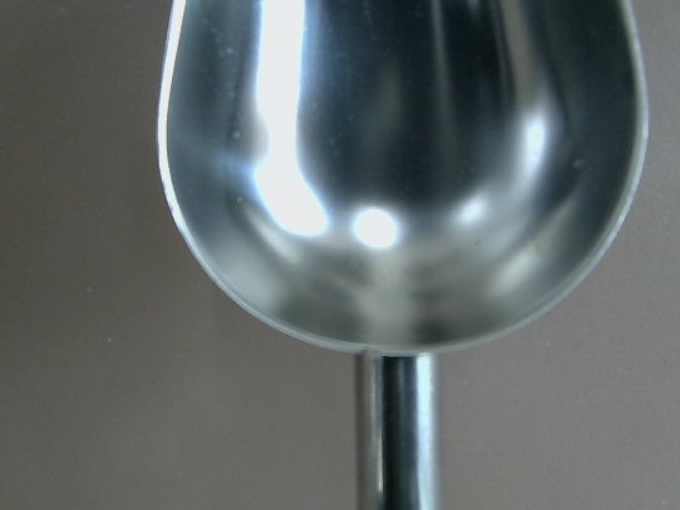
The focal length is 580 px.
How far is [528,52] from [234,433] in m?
0.172

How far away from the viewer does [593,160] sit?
142mm

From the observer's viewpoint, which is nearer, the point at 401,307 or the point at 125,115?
the point at 401,307

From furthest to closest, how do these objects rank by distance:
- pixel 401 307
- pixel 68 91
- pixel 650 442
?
pixel 650 442 → pixel 68 91 → pixel 401 307

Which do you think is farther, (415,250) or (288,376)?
(288,376)

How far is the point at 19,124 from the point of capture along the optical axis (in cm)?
20.9

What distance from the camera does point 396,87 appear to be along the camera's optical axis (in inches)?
5.31

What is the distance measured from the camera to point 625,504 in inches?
9.11

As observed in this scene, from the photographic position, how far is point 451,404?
0.738ft

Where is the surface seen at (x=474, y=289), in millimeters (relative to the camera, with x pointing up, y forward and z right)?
(-8, 131, 30)

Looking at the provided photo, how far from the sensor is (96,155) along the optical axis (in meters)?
0.210

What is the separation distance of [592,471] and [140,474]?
0.581ft

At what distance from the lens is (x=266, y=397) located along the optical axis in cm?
22.6

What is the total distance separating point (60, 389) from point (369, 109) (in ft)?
0.559

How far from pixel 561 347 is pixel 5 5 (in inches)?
9.25

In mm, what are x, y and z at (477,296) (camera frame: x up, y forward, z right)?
(-9, 130, 31)

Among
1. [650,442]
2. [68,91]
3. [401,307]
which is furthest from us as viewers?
[650,442]

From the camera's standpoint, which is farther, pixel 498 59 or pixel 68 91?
pixel 68 91

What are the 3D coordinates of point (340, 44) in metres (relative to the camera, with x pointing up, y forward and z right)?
(0.049, 0.135, 0.000)

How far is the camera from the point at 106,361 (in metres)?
0.225

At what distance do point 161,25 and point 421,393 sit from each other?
16.3 centimetres

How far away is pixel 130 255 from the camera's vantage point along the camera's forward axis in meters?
0.217

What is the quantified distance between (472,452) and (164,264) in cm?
13.8
